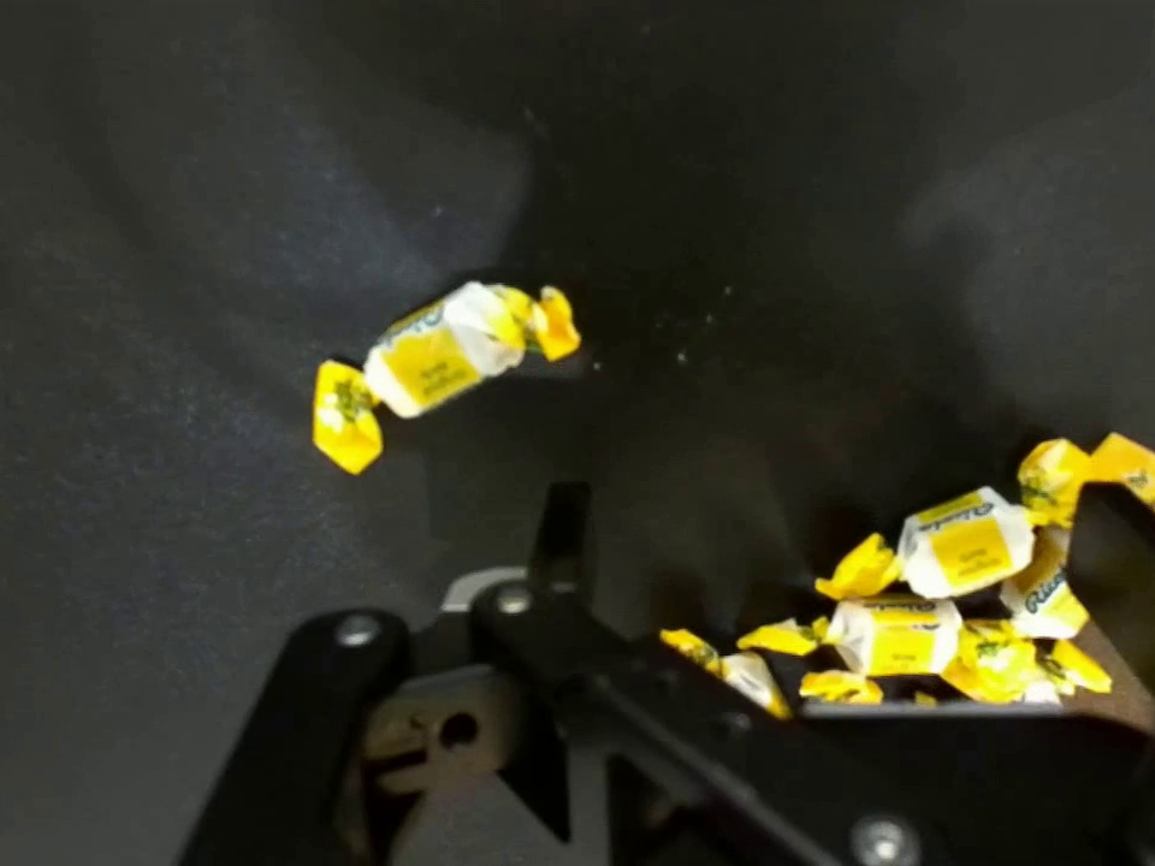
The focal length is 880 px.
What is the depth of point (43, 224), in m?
0.15
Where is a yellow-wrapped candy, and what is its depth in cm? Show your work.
Location: (345, 428)
Endpoints: (348, 366), (348, 472)
Size in the image = 472 - 366 = 106 px
True size ≈ 1.9 cm
Distance from the camera = focal length · true size / size in the image = 880 · 1.9 / 106 = 15.8 cm
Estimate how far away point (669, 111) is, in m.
0.15
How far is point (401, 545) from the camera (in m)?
0.18
